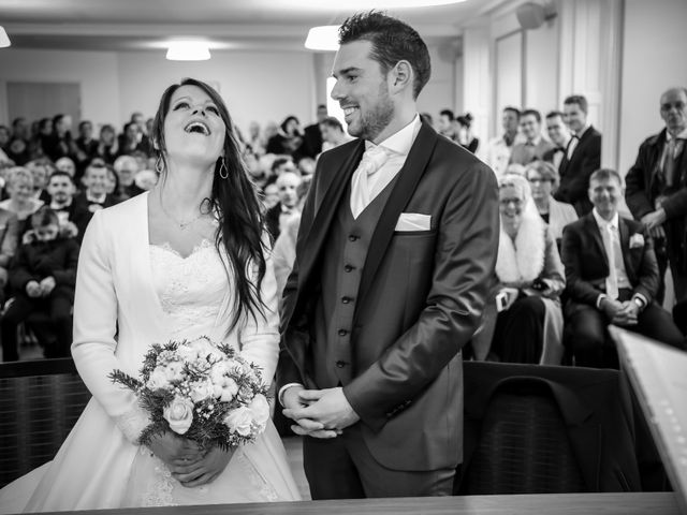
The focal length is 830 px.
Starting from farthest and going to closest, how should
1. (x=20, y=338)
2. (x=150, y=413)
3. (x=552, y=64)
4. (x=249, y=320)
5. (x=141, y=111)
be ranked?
1. (x=141, y=111)
2. (x=552, y=64)
3. (x=20, y=338)
4. (x=249, y=320)
5. (x=150, y=413)

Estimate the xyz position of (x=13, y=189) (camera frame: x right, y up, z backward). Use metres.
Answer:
(-2.69, 0.55, -6.78)

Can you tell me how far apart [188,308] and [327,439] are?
20.3 inches

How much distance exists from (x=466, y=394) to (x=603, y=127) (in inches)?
309

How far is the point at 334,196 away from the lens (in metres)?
2.08

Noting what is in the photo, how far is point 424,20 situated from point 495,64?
61.1 inches

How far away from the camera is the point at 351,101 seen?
2051mm

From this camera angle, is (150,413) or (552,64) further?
(552,64)

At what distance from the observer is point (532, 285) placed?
4.96 m

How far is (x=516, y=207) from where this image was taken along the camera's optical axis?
16.4ft

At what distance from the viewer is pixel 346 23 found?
211 cm

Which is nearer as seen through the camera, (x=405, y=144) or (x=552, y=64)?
(x=405, y=144)

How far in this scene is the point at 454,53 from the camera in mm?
19266

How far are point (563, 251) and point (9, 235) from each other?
410 centimetres

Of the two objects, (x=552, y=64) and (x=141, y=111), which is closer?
(x=552, y=64)

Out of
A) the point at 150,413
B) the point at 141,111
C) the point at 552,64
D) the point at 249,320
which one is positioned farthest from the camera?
the point at 141,111

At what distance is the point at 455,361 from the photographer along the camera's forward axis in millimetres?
2078

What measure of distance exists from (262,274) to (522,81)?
12.1 meters

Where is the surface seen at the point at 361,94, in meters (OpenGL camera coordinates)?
(0.04, 0.40, -2.04)

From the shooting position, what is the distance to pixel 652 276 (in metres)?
4.99

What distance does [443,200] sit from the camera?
6.45 feet

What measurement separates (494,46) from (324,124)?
632 centimetres

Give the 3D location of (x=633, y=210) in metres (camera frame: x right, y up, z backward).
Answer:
(2.14, 0.34, -6.12)
